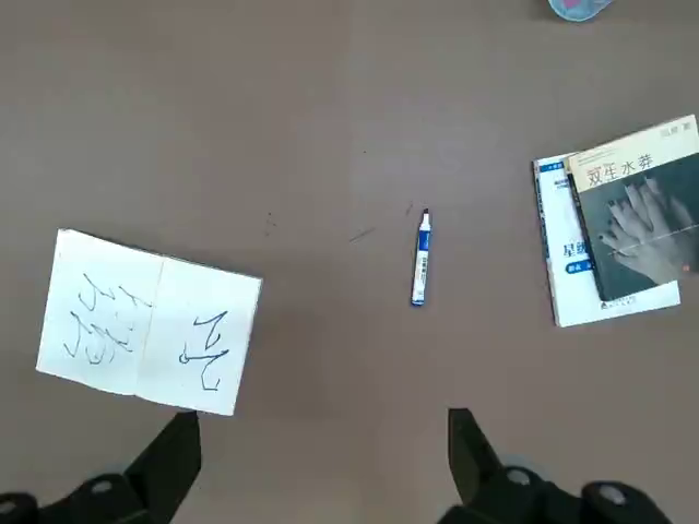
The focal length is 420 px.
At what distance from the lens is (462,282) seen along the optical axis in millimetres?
600

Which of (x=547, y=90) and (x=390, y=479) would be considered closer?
(x=547, y=90)

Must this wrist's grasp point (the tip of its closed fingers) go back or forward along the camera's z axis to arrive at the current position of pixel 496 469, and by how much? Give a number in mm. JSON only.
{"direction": "back", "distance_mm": 52}

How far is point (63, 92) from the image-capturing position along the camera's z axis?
22.27 inches

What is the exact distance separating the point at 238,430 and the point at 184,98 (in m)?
0.480

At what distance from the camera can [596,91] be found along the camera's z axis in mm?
565

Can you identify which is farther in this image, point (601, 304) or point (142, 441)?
point (142, 441)

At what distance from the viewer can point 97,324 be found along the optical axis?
23.63 inches

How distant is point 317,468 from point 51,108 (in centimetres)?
63.4

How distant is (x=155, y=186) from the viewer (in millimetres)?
582

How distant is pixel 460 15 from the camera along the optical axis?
0.552 m

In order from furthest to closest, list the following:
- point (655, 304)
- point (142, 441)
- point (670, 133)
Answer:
point (142, 441) → point (655, 304) → point (670, 133)

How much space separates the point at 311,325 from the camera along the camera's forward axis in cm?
60.9

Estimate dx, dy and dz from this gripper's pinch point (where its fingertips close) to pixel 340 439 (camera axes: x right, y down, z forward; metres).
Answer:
(-0.007, 0.208, 0.476)

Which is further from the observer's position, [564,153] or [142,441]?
[142,441]

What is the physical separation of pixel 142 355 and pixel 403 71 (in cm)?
53.8

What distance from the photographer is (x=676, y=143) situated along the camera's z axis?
21.27 inches

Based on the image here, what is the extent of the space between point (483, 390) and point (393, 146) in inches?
14.74

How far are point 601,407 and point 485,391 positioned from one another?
0.577 ft

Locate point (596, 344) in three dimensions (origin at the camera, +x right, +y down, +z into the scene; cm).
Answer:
(35.8, 11.7, 61.1)

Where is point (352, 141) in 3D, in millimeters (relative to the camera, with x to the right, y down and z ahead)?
(2, -167, 574)

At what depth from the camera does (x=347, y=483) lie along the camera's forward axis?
2.102ft

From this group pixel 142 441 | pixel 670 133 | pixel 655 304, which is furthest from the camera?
pixel 142 441

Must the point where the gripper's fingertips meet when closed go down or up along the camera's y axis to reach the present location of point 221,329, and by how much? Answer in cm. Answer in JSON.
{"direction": "down", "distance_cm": 3.9}

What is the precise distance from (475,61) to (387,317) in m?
0.367

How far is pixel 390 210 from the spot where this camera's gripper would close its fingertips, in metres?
0.454

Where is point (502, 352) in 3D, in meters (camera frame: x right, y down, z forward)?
(0.221, 0.128, 0.613)
